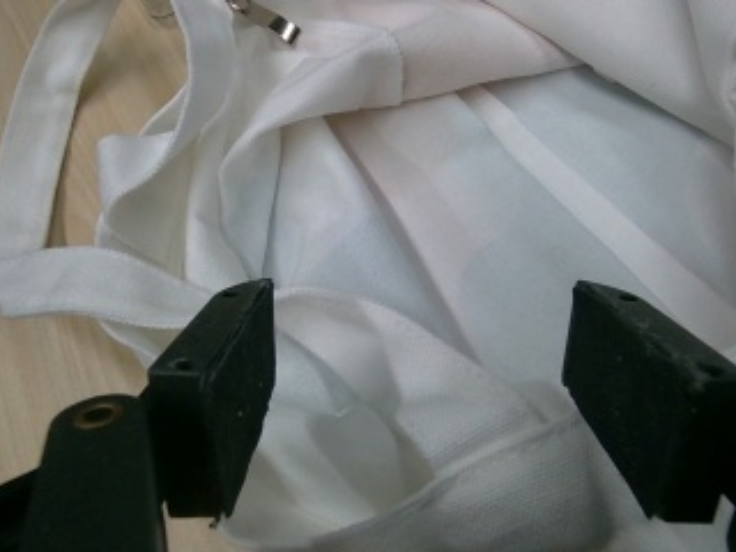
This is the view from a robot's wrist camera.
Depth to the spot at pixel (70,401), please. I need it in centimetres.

It's about 18.5 centimetres away.

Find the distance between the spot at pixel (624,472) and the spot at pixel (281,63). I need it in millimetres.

199 millimetres or so.

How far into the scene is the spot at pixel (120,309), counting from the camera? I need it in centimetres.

Around 14.1 centimetres.

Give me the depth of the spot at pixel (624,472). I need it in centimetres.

Around 8.3 centimetres.

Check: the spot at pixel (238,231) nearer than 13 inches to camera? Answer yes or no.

Yes.

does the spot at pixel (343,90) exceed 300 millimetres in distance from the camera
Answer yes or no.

No.

